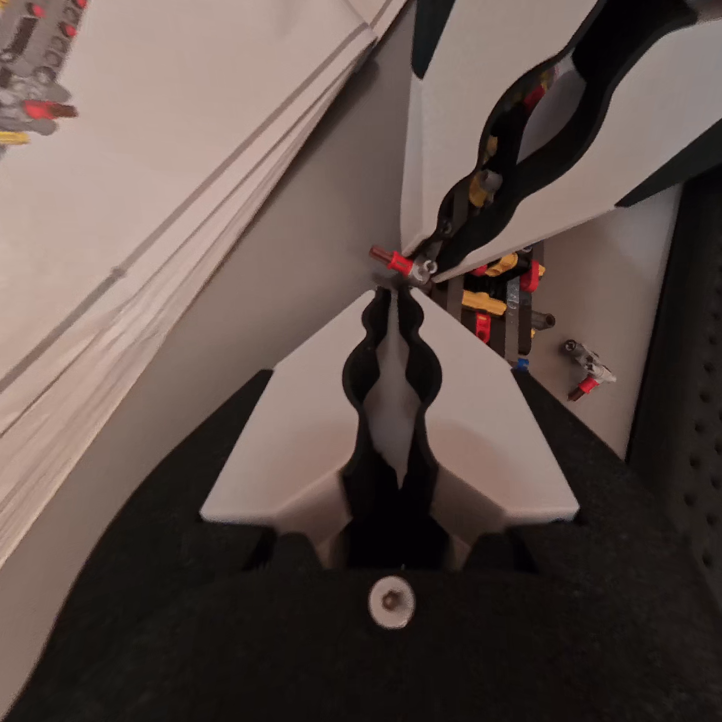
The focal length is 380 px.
- pixel x=390, y=90 vs pixel x=573, y=76 closest: Pixel x=573, y=76.
- pixel x=454, y=695 depth value: 44 millimeters.
- dist pixel x=539, y=155 to pixel x=376, y=305: 65 millimeters.
- which farther pixel x=620, y=385 vs pixel x=539, y=155: Pixel x=620, y=385.
- pixel x=6, y=436 camera depth: 108 millimeters.
- 3D distance between pixel x=620, y=385 and pixel x=390, y=90: 205 millimeters.
- pixel x=376, y=305 distance to camera: 123 millimeters.
